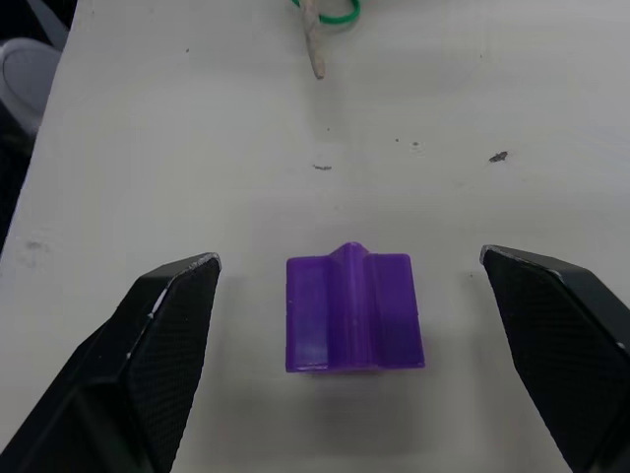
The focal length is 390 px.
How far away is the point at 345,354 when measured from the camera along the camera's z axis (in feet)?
0.27

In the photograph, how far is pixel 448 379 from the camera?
3.96 inches

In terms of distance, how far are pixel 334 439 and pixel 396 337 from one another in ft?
0.10

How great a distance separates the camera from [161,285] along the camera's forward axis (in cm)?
7.2

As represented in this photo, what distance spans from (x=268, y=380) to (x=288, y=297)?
0.02 m

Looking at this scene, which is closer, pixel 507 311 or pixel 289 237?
pixel 507 311

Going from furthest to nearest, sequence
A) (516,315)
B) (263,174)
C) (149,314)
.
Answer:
(263,174) > (516,315) > (149,314)

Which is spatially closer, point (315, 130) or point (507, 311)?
point (507, 311)

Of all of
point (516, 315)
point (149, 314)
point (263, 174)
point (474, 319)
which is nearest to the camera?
point (149, 314)

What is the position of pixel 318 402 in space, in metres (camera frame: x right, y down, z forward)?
(0.001, 0.044, 0.099)

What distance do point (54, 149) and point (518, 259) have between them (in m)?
0.15

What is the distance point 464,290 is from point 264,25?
125 millimetres

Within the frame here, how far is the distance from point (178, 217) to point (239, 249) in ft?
0.08

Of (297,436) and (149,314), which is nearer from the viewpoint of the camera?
(149,314)

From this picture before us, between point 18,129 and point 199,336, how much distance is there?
0.32 m

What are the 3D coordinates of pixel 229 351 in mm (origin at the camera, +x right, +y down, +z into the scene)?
(-23, 32, 103)

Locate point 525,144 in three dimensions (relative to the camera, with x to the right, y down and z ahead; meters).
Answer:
(0.073, -0.031, 0.132)

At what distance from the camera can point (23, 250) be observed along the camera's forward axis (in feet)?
0.39

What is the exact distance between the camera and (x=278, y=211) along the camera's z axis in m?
0.12

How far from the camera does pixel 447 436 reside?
0.311 ft

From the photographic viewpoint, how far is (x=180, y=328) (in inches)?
2.97

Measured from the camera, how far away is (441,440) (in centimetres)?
9.4

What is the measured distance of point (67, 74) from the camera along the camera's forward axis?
5.76 inches
